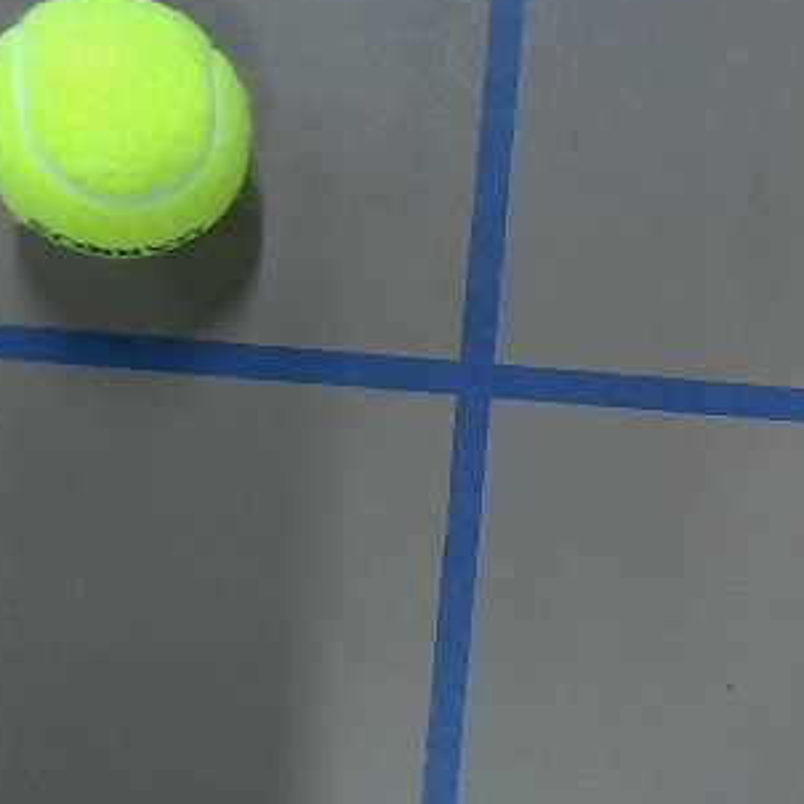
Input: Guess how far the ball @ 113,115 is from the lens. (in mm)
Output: It's about 295 millimeters away.
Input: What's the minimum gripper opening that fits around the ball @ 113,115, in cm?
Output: Around 6.4 centimeters across.
